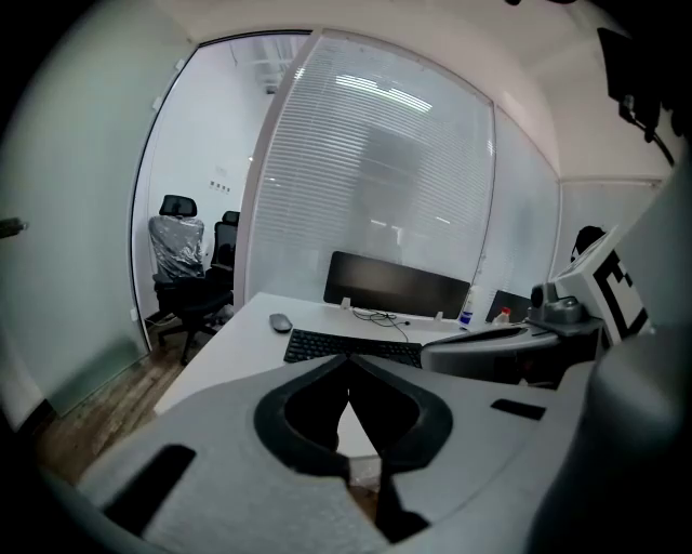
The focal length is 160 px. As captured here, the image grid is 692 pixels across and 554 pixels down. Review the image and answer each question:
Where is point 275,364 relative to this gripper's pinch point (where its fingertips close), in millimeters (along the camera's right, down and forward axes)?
(-178, 156, 238)

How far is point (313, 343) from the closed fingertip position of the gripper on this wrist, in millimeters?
360

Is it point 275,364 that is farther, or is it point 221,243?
point 221,243

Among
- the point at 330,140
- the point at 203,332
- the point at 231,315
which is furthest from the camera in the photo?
the point at 231,315

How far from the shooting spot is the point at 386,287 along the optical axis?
0.748 metres

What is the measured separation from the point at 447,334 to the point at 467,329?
240 millimetres

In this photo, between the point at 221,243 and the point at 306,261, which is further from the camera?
the point at 221,243

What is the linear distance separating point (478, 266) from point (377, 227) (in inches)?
26.75

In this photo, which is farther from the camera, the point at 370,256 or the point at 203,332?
the point at 203,332

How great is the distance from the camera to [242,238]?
2.102 ft

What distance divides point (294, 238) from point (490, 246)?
1.123m

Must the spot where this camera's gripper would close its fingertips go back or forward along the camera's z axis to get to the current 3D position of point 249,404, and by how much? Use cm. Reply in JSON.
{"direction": "back", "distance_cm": 6.1}

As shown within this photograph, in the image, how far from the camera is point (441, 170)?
689 mm

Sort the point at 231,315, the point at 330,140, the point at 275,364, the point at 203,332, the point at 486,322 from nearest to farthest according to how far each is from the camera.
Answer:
the point at 275,364
the point at 330,140
the point at 486,322
the point at 203,332
the point at 231,315

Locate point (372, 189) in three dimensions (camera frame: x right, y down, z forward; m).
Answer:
(0.120, -0.396, 0.683)

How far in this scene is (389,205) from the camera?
2.317 feet

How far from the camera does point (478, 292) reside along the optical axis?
2.672 ft

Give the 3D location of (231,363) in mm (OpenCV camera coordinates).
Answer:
(-263, 199, 307)

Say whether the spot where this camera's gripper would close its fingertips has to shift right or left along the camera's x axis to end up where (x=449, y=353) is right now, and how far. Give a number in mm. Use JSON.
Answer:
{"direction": "right", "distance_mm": 66}

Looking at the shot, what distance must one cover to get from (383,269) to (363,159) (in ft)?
1.695

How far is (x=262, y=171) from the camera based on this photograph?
1.964 ft

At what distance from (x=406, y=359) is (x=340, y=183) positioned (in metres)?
0.728

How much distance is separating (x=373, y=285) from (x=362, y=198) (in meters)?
0.396

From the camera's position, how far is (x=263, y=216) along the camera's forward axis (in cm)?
65.9

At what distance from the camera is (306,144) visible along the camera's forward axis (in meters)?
0.604

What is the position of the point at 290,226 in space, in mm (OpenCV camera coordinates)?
(-246, -223, 683)

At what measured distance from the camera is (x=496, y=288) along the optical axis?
87.9 cm
